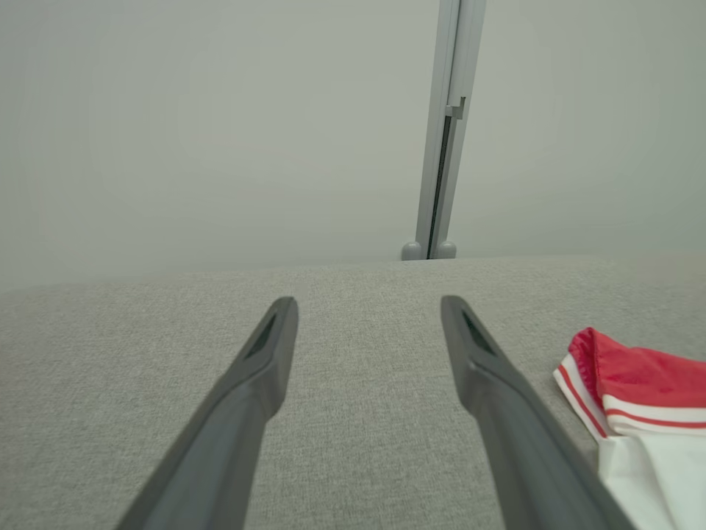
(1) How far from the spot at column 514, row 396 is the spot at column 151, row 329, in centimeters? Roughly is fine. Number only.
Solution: 28
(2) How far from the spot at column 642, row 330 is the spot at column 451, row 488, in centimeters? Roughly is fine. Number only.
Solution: 21
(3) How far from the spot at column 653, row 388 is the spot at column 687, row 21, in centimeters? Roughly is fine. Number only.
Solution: 73
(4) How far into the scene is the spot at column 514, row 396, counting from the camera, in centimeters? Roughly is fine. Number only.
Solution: 7
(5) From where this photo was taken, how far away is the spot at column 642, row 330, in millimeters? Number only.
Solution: 256
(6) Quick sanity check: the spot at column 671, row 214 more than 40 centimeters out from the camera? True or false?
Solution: True.
